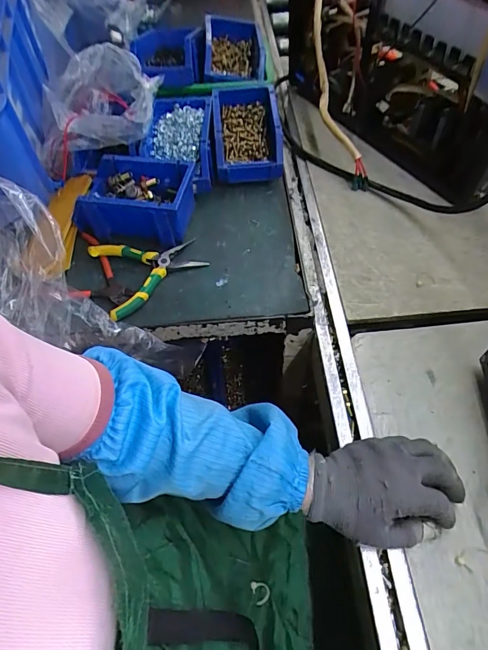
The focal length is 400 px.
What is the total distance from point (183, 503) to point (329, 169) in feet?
1.793

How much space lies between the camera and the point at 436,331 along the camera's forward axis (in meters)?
0.506

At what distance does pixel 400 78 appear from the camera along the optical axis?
722 mm

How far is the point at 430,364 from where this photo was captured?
0.478 meters

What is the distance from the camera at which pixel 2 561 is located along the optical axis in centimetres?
19.8

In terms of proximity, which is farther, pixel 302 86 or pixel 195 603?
pixel 302 86

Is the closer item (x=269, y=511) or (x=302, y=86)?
(x=269, y=511)

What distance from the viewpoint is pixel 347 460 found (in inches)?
15.42

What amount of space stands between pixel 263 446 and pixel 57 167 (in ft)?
1.668

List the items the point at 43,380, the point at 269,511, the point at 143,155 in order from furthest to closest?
the point at 143,155, the point at 269,511, the point at 43,380

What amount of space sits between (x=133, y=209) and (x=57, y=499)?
1.253 feet

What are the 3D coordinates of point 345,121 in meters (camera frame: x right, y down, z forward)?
(0.198, -0.398, 0.791)

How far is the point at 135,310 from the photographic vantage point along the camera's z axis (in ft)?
1.683

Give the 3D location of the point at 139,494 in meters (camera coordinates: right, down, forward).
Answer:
(-0.096, 0.157, 0.373)

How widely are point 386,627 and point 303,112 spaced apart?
84.1 cm

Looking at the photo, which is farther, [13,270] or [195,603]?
[13,270]

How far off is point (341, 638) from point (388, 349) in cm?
32.8

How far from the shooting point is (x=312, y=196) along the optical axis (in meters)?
0.639

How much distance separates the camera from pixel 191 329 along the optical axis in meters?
0.507

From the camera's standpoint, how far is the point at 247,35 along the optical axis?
2.289ft

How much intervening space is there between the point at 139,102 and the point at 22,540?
1.786 ft

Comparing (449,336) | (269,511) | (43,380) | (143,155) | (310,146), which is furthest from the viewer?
(310,146)

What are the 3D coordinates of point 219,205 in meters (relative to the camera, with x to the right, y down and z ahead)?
(-0.037, -0.179, 0.607)
